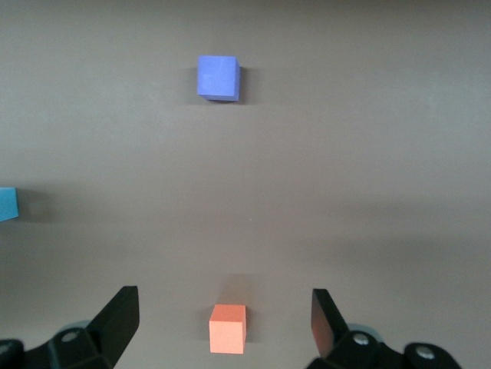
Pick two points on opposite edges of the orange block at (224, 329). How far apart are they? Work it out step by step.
Actual span ≈ 6.8 cm
Opposite edges: (209, 329), (246, 329)
Span in pixels = 246 - 209 = 37 px
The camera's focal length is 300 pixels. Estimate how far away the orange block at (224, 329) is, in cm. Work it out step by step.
Depth = focal length * actual span / span in pixels = 300 * 6.8 / 37 = 55.1 cm
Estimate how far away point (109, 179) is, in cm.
56.6
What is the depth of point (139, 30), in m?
0.519
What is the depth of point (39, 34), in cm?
53.5
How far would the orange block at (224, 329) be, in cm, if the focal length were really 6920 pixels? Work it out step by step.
Depth = focal length * actual span / span in pixels = 6920 * 6.8 / 37 = 1271.8 cm
